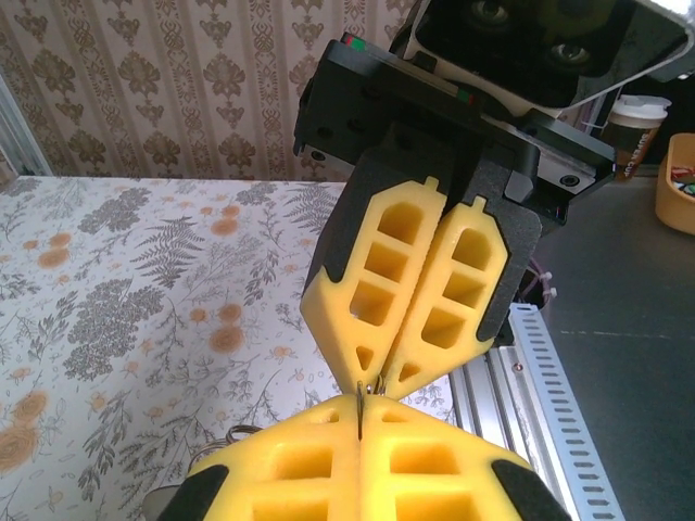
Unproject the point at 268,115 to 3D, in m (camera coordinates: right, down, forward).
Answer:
(-0.144, -0.254, 0.735)

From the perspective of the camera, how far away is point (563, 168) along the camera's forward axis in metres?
0.135

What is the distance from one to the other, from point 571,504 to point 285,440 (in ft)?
1.349

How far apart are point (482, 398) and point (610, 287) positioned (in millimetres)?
274

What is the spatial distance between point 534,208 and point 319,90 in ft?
0.278

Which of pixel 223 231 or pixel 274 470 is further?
pixel 223 231

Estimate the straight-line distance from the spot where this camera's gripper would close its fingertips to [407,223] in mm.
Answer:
54

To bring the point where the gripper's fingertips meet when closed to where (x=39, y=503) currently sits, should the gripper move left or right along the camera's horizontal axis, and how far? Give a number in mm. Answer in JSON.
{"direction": "left", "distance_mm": 273}

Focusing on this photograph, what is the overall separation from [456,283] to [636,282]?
23.21 inches

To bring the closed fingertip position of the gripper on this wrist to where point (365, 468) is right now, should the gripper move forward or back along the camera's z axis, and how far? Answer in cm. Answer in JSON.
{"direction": "back", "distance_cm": 3.0}

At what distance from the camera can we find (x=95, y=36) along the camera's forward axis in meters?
0.655

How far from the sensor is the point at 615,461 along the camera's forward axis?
0.403 m

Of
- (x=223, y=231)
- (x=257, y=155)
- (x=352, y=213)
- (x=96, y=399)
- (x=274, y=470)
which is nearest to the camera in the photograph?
(x=274, y=470)

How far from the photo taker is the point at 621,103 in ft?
2.282

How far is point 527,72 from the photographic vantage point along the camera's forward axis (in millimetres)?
105

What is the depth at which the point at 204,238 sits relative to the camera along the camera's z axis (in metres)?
0.634

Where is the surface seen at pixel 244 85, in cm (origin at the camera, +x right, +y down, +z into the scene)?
(-17.7, -29.3, 70.1)

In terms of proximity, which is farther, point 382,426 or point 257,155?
point 257,155

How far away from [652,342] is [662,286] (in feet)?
0.380

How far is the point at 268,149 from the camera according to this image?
780 millimetres

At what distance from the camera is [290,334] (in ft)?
1.656

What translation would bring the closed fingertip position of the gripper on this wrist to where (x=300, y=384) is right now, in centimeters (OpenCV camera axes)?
(-5.7, 9.9, 36.3)

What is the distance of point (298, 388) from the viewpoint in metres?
0.453

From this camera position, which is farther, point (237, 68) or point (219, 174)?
point (219, 174)

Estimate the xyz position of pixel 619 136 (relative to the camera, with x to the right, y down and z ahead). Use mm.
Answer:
(458, -213, 715)

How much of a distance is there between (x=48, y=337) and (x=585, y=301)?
2.204 feet

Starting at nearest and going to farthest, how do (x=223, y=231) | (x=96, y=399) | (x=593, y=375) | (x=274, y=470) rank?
(x=274, y=470)
(x=96, y=399)
(x=593, y=375)
(x=223, y=231)
